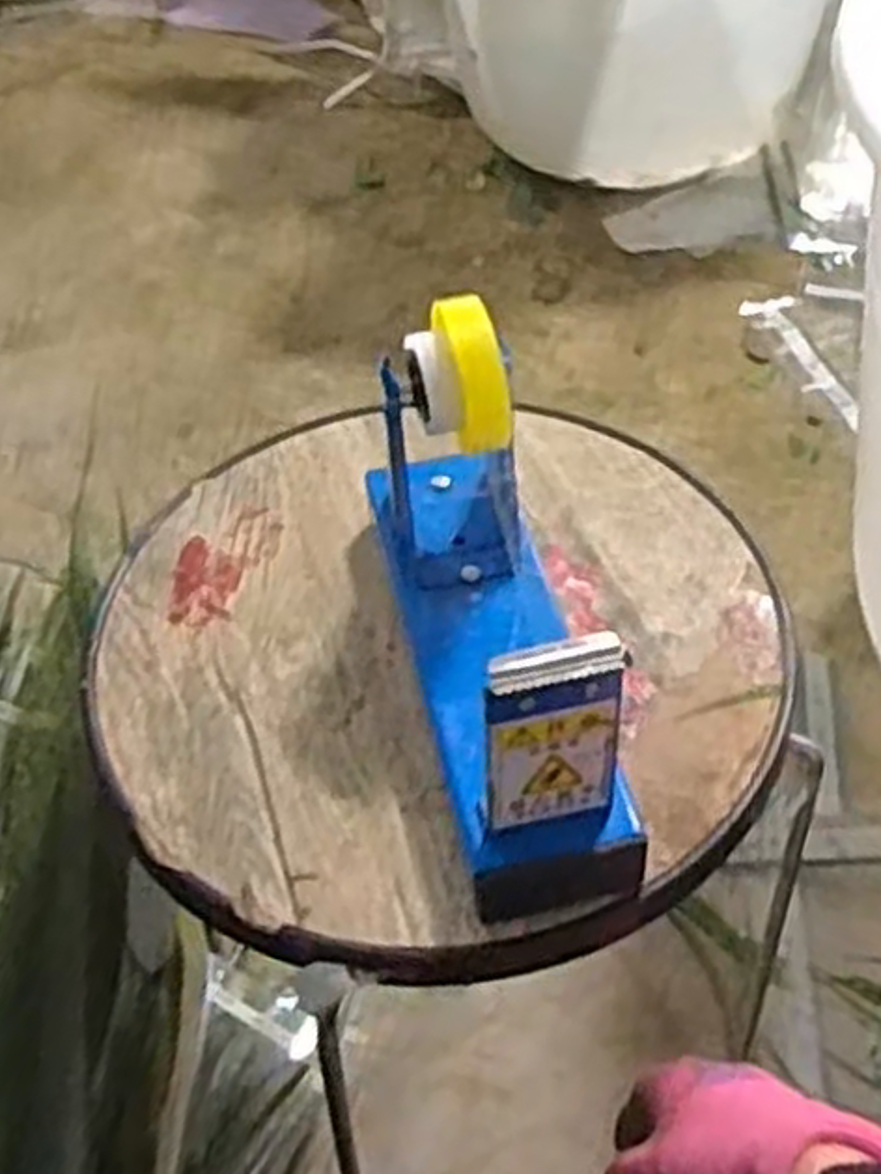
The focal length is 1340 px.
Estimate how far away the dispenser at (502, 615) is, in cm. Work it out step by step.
Opposite edges: (437, 300), (595, 902)
Physical span ~ 22.1 cm
Span in the image = sqrt((595 - 437)**2 + (902 - 300)**2) = 622 px
Distance from the camera = focal length * physical span / span in the image = 1340 * 22.1 / 622 = 47.6 cm
